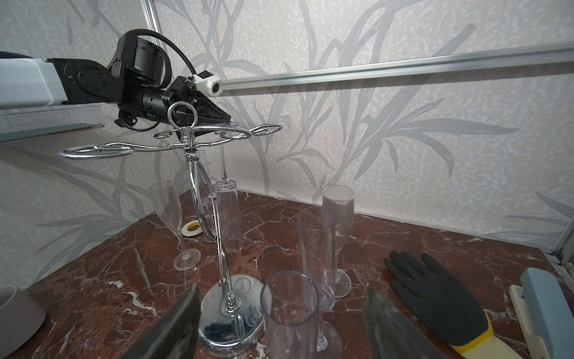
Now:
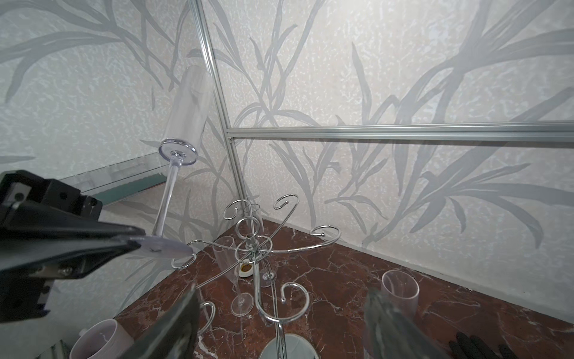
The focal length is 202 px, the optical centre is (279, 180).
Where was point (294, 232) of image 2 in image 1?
[247, 194]
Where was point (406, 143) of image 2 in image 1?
[348, 87]
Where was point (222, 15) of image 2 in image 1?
out of view
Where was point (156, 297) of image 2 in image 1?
[81, 266]
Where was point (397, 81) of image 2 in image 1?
[339, 23]
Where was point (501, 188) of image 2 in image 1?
[423, 124]
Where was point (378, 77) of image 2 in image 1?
[323, 20]
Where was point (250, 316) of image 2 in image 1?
[196, 268]
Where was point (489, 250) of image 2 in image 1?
[416, 185]
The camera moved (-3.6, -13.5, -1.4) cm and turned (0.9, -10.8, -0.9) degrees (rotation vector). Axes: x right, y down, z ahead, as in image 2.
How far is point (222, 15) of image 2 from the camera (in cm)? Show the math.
Same point in image 1: out of view, so can't triangulate
Depth by eye ≈ 71.5 cm
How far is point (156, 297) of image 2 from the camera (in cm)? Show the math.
Same point in image 1: (81, 266)
Lens distortion: small, but non-square pixels can throw off triangulation
Depth by eye ≈ 66.3 cm
